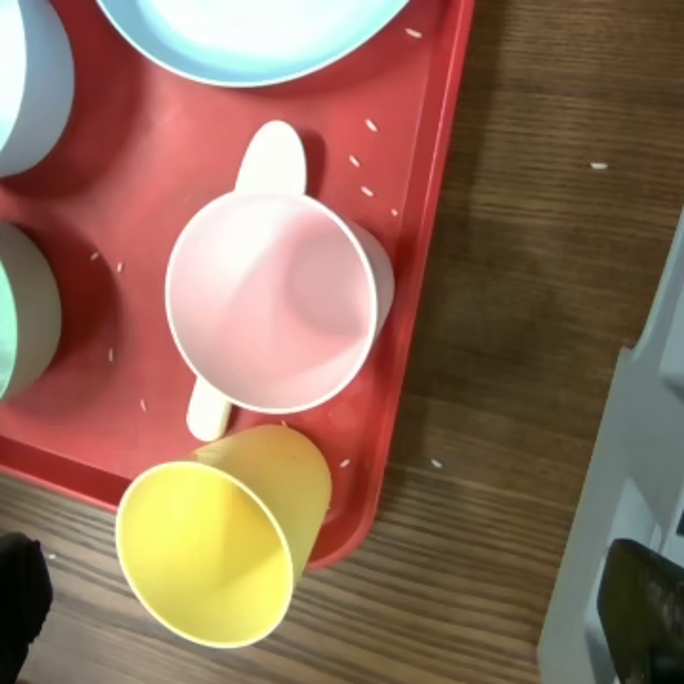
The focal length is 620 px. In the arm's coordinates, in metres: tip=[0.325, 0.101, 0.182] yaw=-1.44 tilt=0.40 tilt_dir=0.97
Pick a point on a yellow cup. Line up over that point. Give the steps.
Yellow cup: at (219, 515)
Spot straight below the gripper: (447, 352)
Error right in the picture ~ -0.100 m
Error up in the picture ~ -0.081 m
Picture right, in the arm's axes = (cos(yaw), sin(yaw)) = (cos(-1.44), sin(-1.44)) = (0.130, -0.991)
Picture up, in the arm's axes = (-sin(yaw), cos(yaw)) = (0.991, 0.130)
Move = error right * picture right + error up * picture up = -0.100 * (0.130, -0.991) + (-0.081) * (0.991, 0.130) = (-0.093, 0.089) m
Goal = tip + move = (0.325, 0.101) + (-0.093, 0.089) = (0.232, 0.190) m
Distance to move = sqrt((-0.093)**2 + 0.089**2) = 0.129 m
Already lined up (within 0.02 m)? 0.129 >= 0.02, so no
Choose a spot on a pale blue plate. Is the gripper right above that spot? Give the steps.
Pale blue plate: at (236, 44)
Spot straight below the gripper: (447, 352)
Error right in the picture ~ -0.099 m
Error up in the picture ~ 0.135 m
Picture right, in the arm's axes = (cos(yaw), sin(yaw)) = (cos(-1.44), sin(-1.44)) = (0.130, -0.991)
Picture up, in the arm's axes = (-sin(yaw), cos(yaw)) = (0.991, 0.130)
Move = error right * picture right + error up * picture up = -0.099 * (0.130, -0.991) + 0.135 * (0.991, 0.130) = (0.121, 0.116) m
Goal = tip + move = (0.325, 0.101) + (0.121, 0.116) = (0.446, 0.217) m
Distance to move = sqrt(0.121**2 + 0.116**2) = 0.168 m
Lined up (within 0.02 m)? 0.168 >= 0.02, so no
